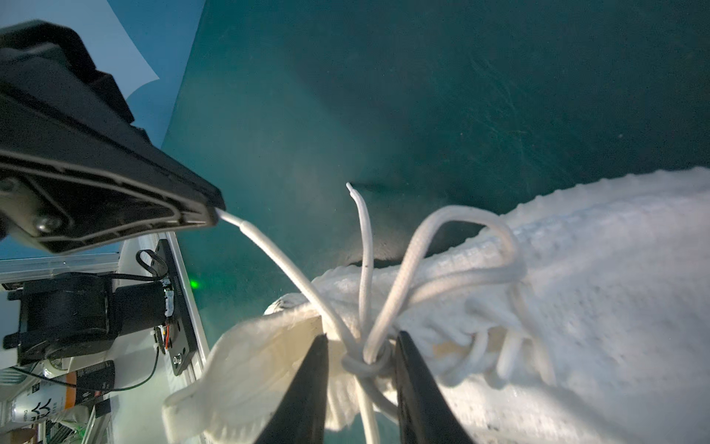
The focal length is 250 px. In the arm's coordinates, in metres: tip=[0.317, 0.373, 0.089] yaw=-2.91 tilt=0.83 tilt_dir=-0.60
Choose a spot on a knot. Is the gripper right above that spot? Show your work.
Knot: pixel (356, 366)
Going straight down, the gripper lands at: (355, 346)
Offset right in the picture ≈ 0.003 m
Offset up in the picture ≈ -0.005 m
Picture right, in the arm's axes = (cos(yaw), sin(yaw)) = (cos(-2.91), sin(-2.91)) = (-0.973, -0.230)
Picture up, in the arm's axes = (-sin(yaw), cos(yaw)) = (0.230, -0.973)
Move = offset right × picture right + offset up × picture up = 0.003 × (-0.973, -0.230) + (-0.005) × (0.230, -0.973) = (-0.004, 0.004) m
Target = tip + move = (0.317, 0.373) + (-0.004, 0.004) = (0.313, 0.377) m
Length of the move = √((-0.004)² + 0.004²) = 0.006 m
Lined up (within 0.02 m)? 0.006 < 0.02, so yes
